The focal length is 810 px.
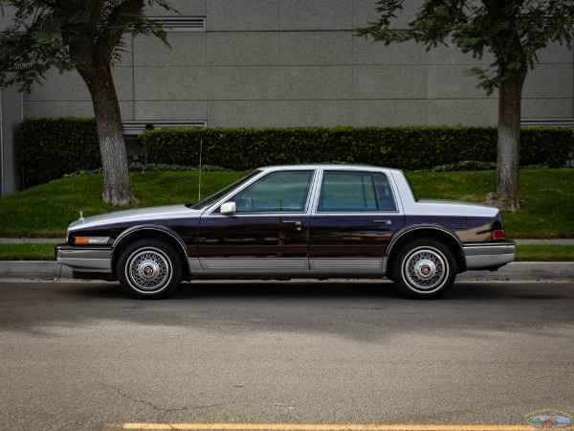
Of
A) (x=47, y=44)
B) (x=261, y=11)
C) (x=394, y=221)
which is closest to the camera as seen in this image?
(x=394, y=221)

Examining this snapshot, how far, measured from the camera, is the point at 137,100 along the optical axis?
2270 cm

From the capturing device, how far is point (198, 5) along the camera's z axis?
22.6 m

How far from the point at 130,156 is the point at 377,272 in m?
14.5

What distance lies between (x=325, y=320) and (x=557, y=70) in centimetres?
1668

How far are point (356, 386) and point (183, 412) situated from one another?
1278mm

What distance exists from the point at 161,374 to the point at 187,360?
1.62 feet

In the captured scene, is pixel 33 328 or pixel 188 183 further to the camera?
pixel 188 183

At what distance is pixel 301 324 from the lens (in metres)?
8.01

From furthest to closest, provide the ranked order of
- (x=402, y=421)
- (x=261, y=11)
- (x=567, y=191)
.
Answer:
(x=261, y=11)
(x=567, y=191)
(x=402, y=421)

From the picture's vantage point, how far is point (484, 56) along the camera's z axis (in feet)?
73.6

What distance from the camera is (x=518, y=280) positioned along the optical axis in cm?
1130

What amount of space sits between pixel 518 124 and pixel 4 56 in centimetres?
998

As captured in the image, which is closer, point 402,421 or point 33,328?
point 402,421

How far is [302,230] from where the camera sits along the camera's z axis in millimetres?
9430

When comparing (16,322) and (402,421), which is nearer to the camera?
(402,421)

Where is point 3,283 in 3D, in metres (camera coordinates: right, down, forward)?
(-3.79, 0.90, 10.88)

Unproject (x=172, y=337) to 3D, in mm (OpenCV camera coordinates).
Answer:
(-1029, 1098, 7324)

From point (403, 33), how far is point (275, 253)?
814 cm

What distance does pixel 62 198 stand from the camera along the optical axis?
1716cm

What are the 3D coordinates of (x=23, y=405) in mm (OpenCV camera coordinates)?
(-1676, 1208, 5176)

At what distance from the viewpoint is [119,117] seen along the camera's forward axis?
16.3 m

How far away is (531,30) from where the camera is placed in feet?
46.2
